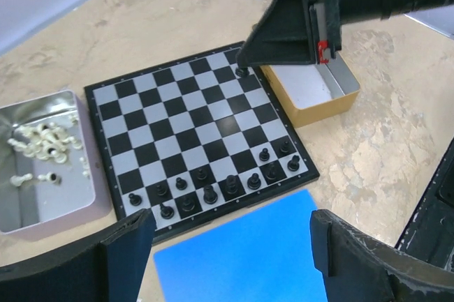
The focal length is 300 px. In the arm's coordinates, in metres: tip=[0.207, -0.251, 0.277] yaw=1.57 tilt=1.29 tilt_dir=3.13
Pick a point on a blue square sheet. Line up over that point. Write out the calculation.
Blue square sheet: pixel (242, 280)
Spot straight below the gripper: (239, 276)
Offset right in the picture ≈ 0.003 m
Offset up in the picture ≈ -0.005 m
Picture right, in the arm's axes = (cos(yaw), sin(yaw)) = (cos(1.57), sin(1.57)) = (0.001, 1.000)
Picture up, in the arm's axes = (-sin(yaw), cos(yaw)) = (-1.000, 0.001)
Move = offset right × picture right + offset up × picture up = 0.003 × (0.001, 1.000) + (-0.005) × (-1.000, 0.001) = (0.005, 0.003) m
New position = tip + move = (0.207, -0.251) + (0.005, 0.003) = (0.212, -0.248) m
Length of the move = √(0.005² + 0.003²) = 0.006 m
Already lined up (within 0.02 m)? 0.006 < 0.02, so yes
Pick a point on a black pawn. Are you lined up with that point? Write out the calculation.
Black pawn: pixel (135, 197)
Spot straight below the gripper: (239, 276)
Offset right in the picture ≈ -0.138 m
Offset up in the picture ≈ 0.094 m
Picture right, in the arm's axes = (cos(yaw), sin(yaw)) = (cos(1.57), sin(1.57)) = (0.001, 1.000)
Picture up, in the arm's axes = (-sin(yaw), cos(yaw)) = (-1.000, 0.001)
Move = offset right × picture right + offset up × picture up = -0.138 × (0.001, 1.000) + 0.094 × (-1.000, 0.001) = (-0.094, -0.138) m
New position = tip + move = (0.207, -0.251) + (-0.094, -0.138) = (0.113, -0.389) m
Length of the move = √((-0.094)² + (-0.138)²) = 0.167 m
Lined up (within 0.02 m)? 0.167 ≥ 0.02, so no
